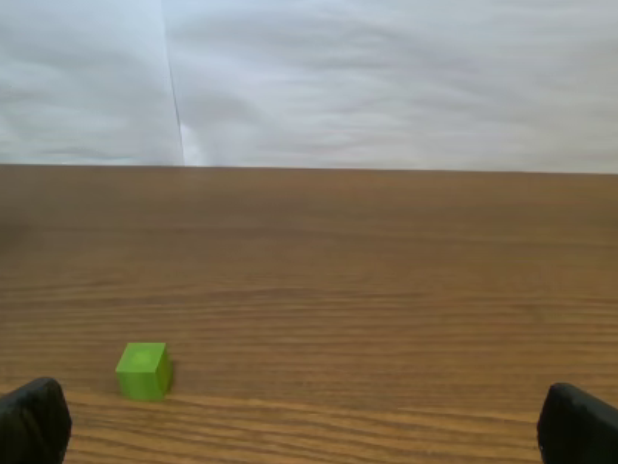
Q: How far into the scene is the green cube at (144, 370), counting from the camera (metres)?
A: 0.305
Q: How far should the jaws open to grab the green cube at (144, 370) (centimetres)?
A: 3.6
